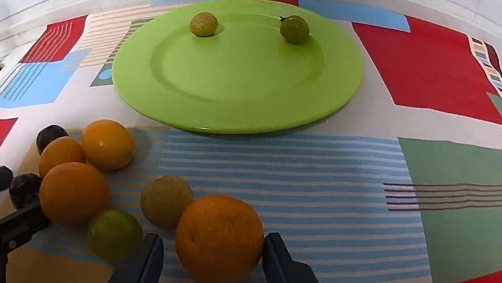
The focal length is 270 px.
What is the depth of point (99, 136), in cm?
15.5
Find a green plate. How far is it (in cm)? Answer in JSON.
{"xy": [241, 79], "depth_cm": 20.8}
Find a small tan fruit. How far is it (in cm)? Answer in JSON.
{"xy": [204, 23], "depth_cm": 24.2}
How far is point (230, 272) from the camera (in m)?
0.105
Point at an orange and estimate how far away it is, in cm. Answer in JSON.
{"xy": [219, 238], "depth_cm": 10.3}
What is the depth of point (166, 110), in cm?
17.7
